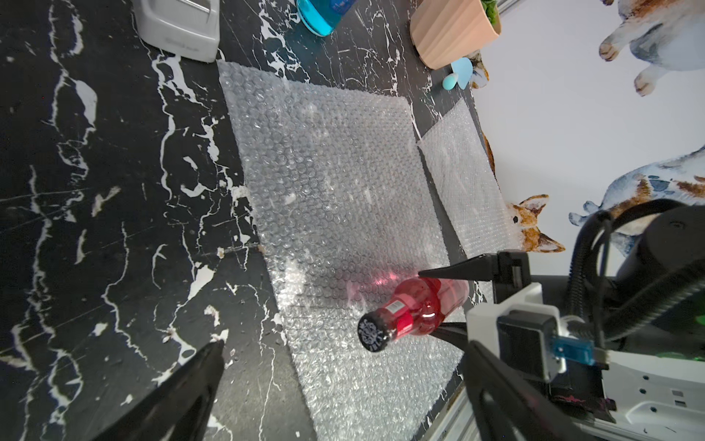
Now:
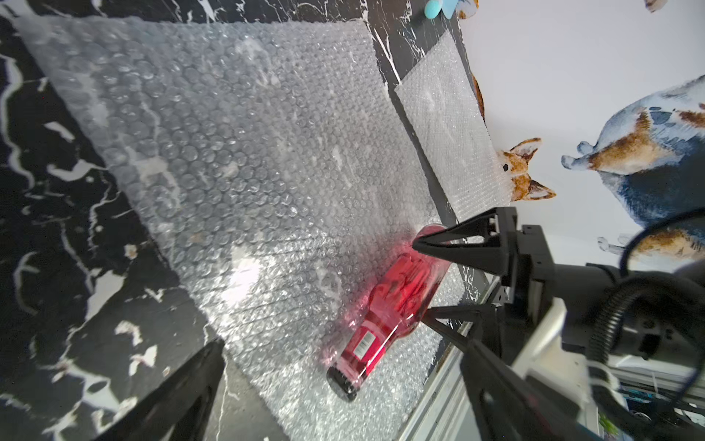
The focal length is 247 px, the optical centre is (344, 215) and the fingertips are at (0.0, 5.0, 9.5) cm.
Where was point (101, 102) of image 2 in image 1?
[215, 145]
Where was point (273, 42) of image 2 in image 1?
[327, 105]
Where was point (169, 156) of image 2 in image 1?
[252, 185]
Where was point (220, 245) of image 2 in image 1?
[278, 257]
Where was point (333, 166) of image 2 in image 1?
[365, 204]
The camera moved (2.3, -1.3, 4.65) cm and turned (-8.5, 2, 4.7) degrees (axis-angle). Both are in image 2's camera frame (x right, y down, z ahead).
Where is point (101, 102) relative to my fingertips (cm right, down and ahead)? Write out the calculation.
Same point in image 1: (215, 145)
Lens distortion: small
Corrected for the turn = (215, 145) rotated by (8.5, -2, -4.7) degrees = (189, 114)
Shift in x = 189 - 101 = 88 px
Pixels from centre = 189 - 344 = -155 px
Depth = (focal length * move right - pixels from centre * move ahead) / shift = (247 * 2.3 - (-155) * 4.65) / 88 = (568.1 - (-720.75)) / 88 = 1288.85 / 88 = 14.6 cm
Right of the camera: about -14.4 cm
Down from the camera: about -6.3 cm
From the fingertips = (right, down, depth) - fingertips = (-14.4, -6.3, 14.6) - (0.0, 5.0, 9.5) = (-14.4, -11.3, 5.1) cm
If I closed now, would that point be between the fingertips? no
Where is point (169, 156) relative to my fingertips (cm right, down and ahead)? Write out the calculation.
Same point in image 1: (252, 185)
Lens distortion: small
Corrected for the turn = (252, 185) rotated by (8.5, -2, -4.7) degrees = (236, 155)
Shift in x = 236 - 169 = 67 px
Pixels from centre = 236 - 344 = -108 px
Depth = (focal length * move right - pixels from centre * move ahead) / shift = (247 * 2.3 - (-108) * 4.65) / 67 = (568.1 - (-502.2)) / 67 = 1070.3 / 67 = 16.0 cm
Right of the camera: about -11.3 cm
Down from the camera: about -3.6 cm
From the fingertips = (right, down, depth) - fingertips = (-11.3, -3.6, 16.0) - (0.0, 5.0, 9.5) = (-11.3, -8.6, 6.5) cm
If I closed now, would that point be between the fingertips? no
